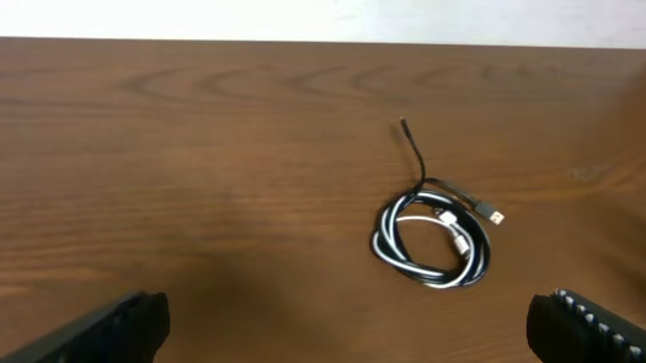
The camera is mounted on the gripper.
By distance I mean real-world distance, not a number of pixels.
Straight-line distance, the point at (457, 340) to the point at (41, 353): 35 cm.
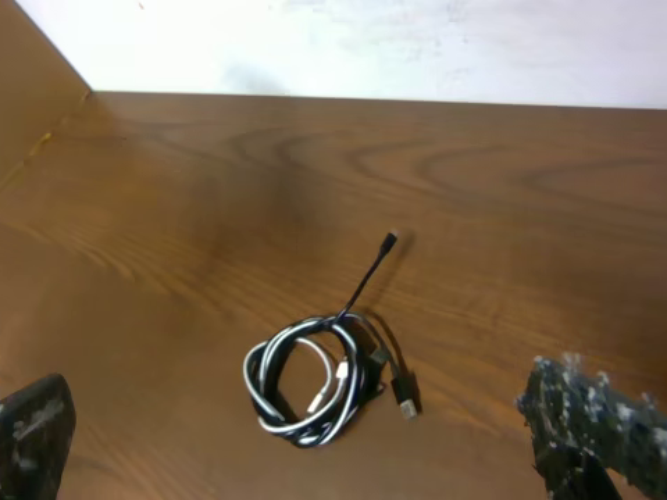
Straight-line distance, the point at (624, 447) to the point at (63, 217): 80 cm.
